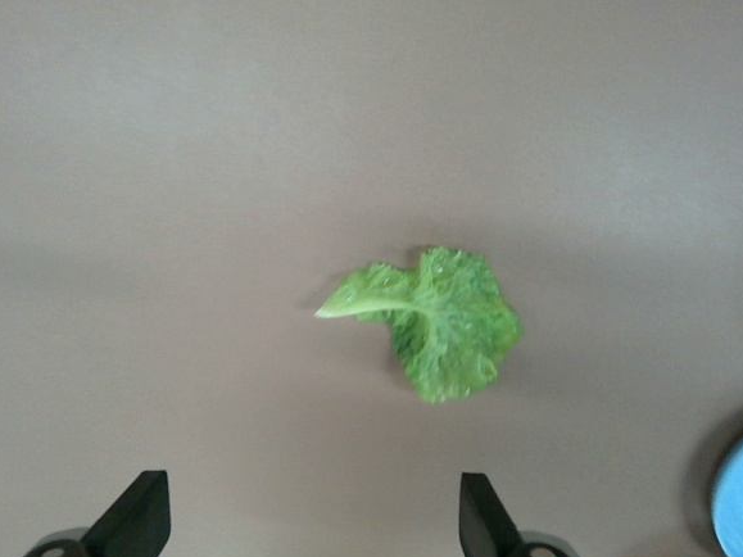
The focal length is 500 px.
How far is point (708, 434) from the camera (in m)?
0.464
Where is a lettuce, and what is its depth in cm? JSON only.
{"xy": [442, 322], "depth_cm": 41.9}
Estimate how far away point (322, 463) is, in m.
0.478
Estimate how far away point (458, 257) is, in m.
0.419
